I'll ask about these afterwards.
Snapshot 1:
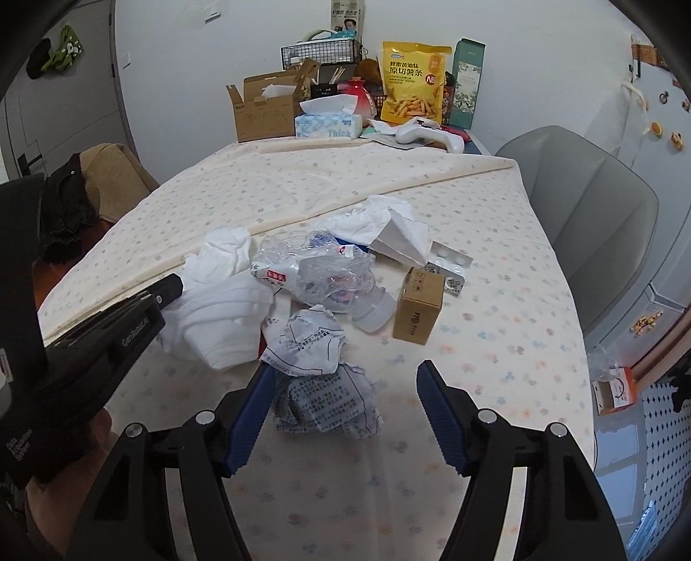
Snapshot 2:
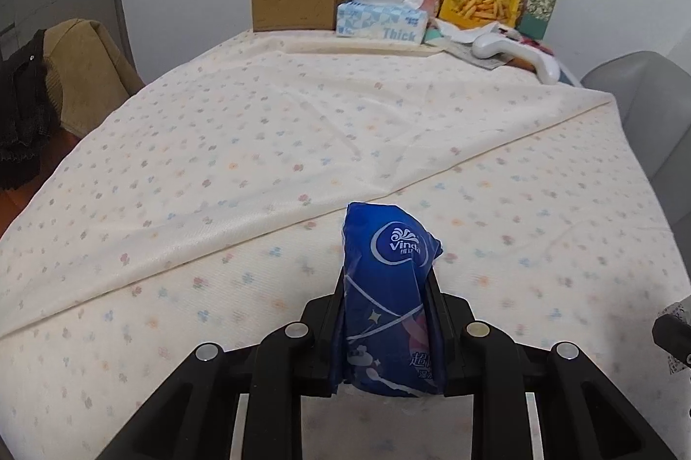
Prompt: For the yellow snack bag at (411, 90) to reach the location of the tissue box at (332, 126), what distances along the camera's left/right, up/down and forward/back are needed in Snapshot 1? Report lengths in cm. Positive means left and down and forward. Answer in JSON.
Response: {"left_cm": 22.1, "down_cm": 23.7, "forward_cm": -10.1}

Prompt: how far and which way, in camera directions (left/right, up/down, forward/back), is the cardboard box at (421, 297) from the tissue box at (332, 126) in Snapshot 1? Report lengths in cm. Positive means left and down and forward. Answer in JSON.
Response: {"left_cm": -7.6, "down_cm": 36.6, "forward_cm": -32.2}

